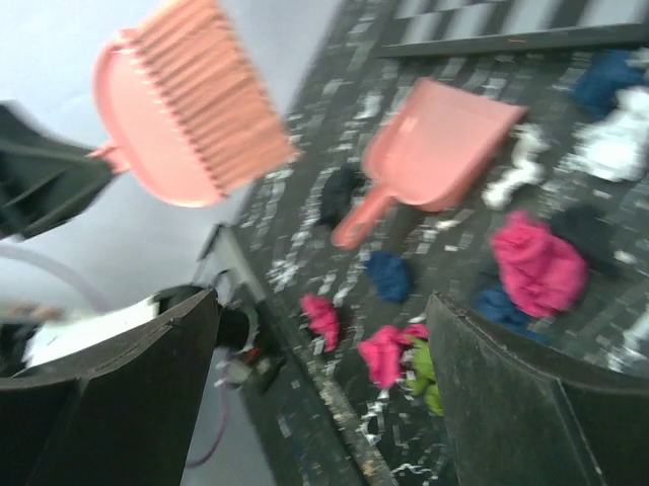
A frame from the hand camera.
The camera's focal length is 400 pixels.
Judging by eye, the point at (330, 90) is 0.63 metres from the camera.
Of the point at (70, 400) and the point at (406, 97), the one farther from the camera is the point at (406, 97).
Judging by eye, the point at (14, 176) is 0.28 metres from the camera.
The z-distance from the camera to the point at (29, 60) is 0.59 metres.
The camera is separated from the point at (304, 259) by 0.56 metres.
Straight-line distance, the point at (330, 90) to the point at (70, 400): 0.63 metres.
